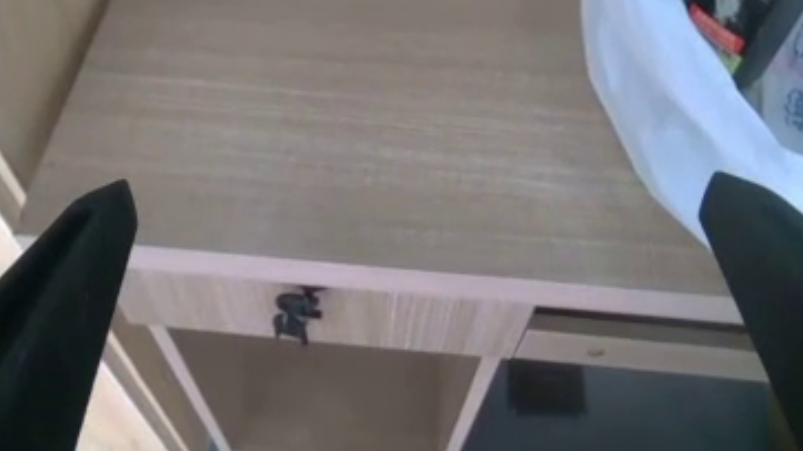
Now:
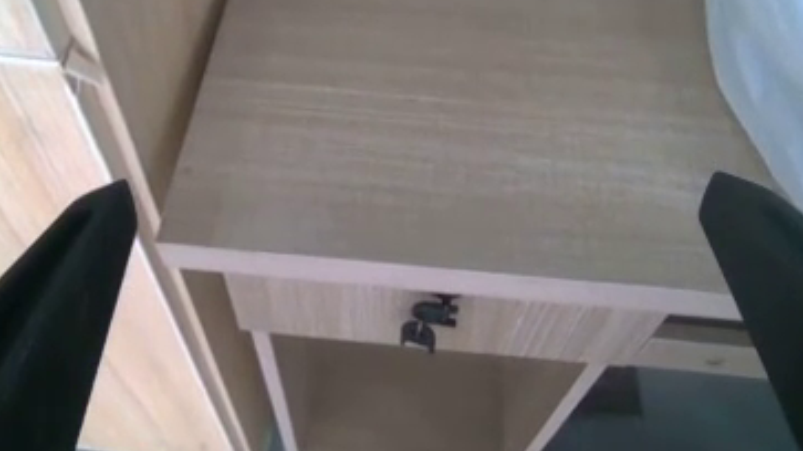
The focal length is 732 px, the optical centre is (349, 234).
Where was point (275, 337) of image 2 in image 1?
[172, 331]
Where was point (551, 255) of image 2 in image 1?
[404, 245]
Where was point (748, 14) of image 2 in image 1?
[606, 4]
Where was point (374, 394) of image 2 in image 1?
[310, 390]
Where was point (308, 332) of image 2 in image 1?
[195, 326]
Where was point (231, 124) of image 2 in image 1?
[100, 118]
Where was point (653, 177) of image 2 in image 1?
[516, 168]
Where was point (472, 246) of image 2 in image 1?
[326, 237]
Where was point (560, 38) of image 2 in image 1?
[440, 31]
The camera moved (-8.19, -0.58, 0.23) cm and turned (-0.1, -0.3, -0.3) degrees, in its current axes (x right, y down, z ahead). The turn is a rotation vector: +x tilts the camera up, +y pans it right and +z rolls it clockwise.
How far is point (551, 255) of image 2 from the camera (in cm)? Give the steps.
Same point in image 1: (404, 245)
Lens distortion: small
Corrected for the turn = (404, 245) rotated by (0.1, 0.3, 0.3) degrees = (408, 244)
Parallax in x = 408 - 551 = -143 px
Pixels from centre = 408 - 349 = 59 px
Depth = (focal length × move right - pixels from centre × move ahead) / parallax = (732 × (-8.19) - 59 × 0.23) / (-143) = (-5995.08 - 13.57) / (-143) = -6008.65 / (-143) = 42.0 cm
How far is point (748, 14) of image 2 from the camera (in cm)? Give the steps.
Same point in image 1: (606, 4)
Lens distortion: small
Corrected for the turn = (606, 4) rotated by (0.1, 0.3, 0.3) degrees = (612, 4)
Parallax in x = 612 - 748 = -136 px
Pixels from centre = 612 - 349 = 263 px
Depth = (focal length × move right - pixels from centre × move ahead) / parallax = (732 × (-8.19) - 263 × 0.23) / (-136) = (-5995.08 - 60.49) / (-136) = -6055.57 / (-136) = 44.5 cm
